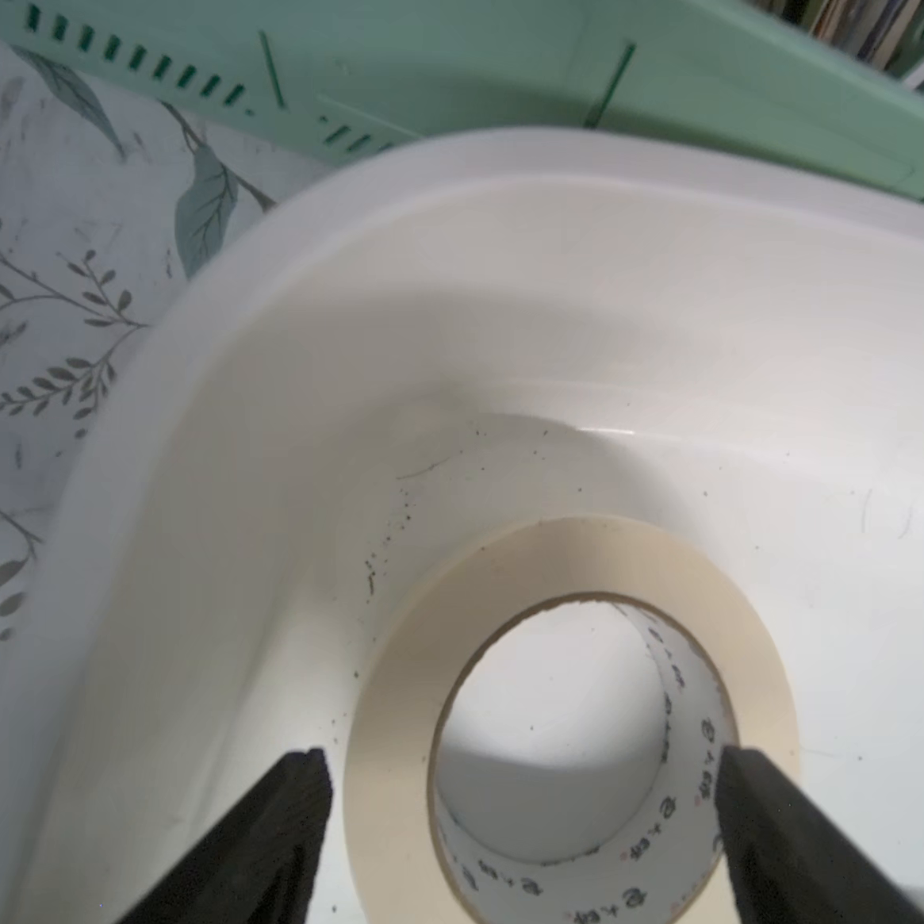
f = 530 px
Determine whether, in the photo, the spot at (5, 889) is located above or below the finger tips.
Below
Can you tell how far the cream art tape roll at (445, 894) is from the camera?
About 121mm
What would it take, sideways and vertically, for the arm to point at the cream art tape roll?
Left by 16mm, down by 47mm
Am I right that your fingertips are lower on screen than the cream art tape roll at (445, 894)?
No
